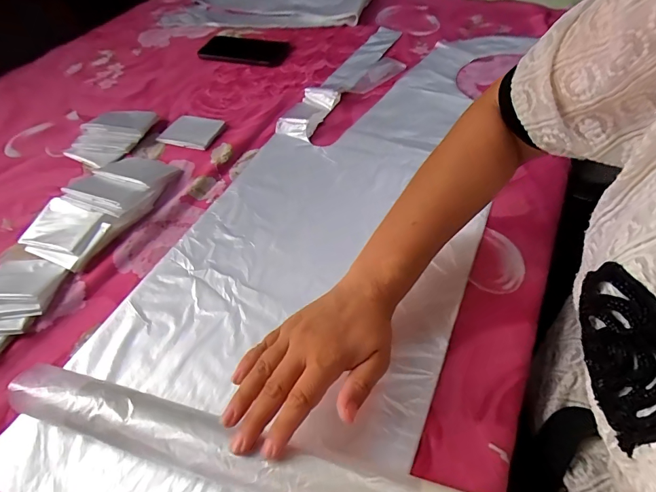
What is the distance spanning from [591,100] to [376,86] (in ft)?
1.322

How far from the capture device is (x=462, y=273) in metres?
0.388

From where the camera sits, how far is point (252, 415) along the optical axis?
0.850 feet

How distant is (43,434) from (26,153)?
0.429 metres

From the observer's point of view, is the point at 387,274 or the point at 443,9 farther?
the point at 443,9

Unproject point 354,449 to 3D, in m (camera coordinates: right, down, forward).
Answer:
(0.020, 0.153, 0.292)

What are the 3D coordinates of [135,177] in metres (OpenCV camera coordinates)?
(-0.235, -0.084, 0.474)

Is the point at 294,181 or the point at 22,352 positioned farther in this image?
the point at 294,181

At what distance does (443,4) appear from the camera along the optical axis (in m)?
0.776

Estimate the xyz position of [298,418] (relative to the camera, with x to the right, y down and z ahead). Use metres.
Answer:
(-0.019, 0.112, 0.253)

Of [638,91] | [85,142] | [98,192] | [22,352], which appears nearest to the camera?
[638,91]

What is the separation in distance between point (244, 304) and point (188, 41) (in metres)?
0.636

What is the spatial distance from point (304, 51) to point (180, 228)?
0.446 meters

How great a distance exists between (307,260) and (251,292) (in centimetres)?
6.8

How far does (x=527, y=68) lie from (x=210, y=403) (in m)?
0.358

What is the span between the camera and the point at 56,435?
0.308 metres

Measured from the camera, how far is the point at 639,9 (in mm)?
216

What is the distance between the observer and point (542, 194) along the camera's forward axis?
1.463ft

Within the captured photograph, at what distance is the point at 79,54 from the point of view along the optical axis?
0.730 meters

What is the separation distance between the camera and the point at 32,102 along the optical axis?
0.630 metres

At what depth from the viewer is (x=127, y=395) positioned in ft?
0.962

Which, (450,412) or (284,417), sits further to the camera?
(450,412)

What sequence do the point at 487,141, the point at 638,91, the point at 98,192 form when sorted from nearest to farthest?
the point at 638,91 < the point at 487,141 < the point at 98,192
